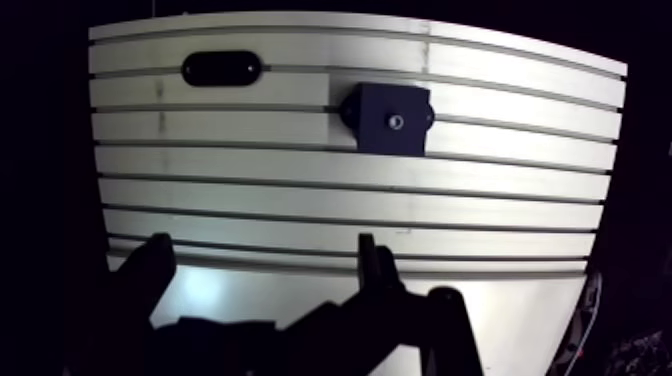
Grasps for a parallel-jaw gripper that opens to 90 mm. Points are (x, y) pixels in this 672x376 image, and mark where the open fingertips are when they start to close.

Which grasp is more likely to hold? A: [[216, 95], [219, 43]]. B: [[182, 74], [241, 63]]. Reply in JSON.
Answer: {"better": "A", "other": "finger_hits_object"}

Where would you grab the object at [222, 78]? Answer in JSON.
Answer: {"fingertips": [[222, 42], [222, 96]]}

